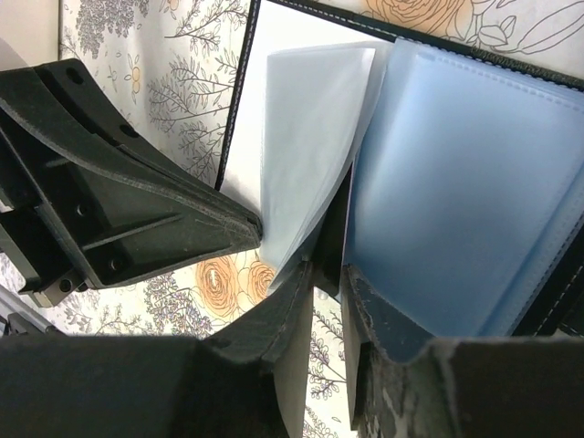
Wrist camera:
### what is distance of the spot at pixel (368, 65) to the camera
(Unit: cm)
12.7 centimeters

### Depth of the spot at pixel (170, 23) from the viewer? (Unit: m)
0.231 meters

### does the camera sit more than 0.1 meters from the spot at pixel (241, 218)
yes

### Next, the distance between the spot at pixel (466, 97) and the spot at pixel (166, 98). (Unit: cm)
18.5 centimeters

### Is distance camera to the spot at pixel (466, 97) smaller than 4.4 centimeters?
no

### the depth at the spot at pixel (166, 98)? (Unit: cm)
24.1 centimeters

